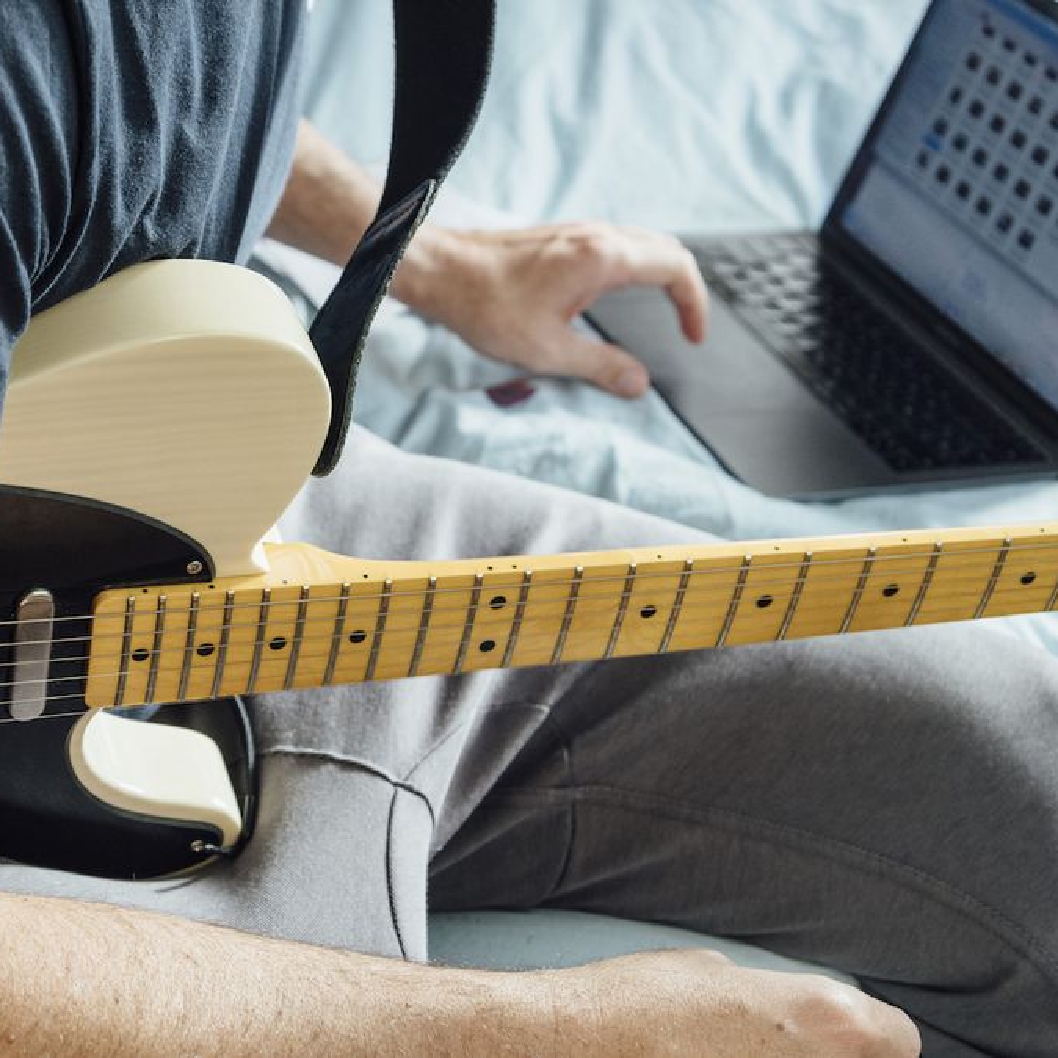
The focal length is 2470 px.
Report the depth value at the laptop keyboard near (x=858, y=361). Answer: 1.461 meters
